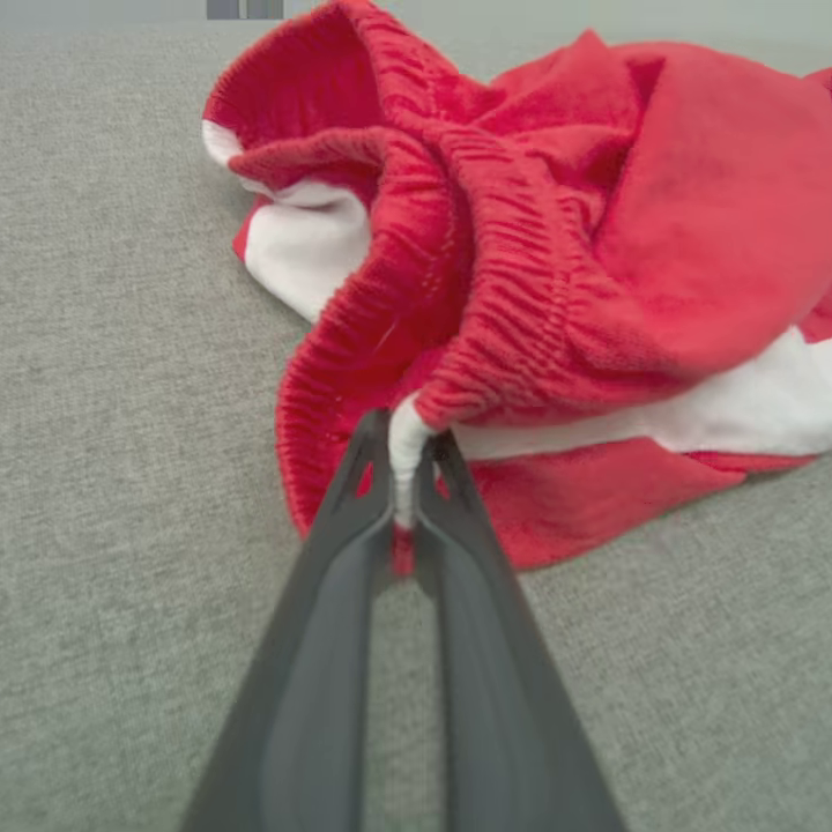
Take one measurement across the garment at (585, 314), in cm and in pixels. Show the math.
Actual size ≈ 12.9 cm
Edge pixels: (553, 561), (620, 47)
Size in the image = √((620 − 553)² + (561 − 47)²) = 518 px
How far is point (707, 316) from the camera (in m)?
0.115
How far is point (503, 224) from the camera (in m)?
0.098
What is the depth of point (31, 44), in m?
0.252
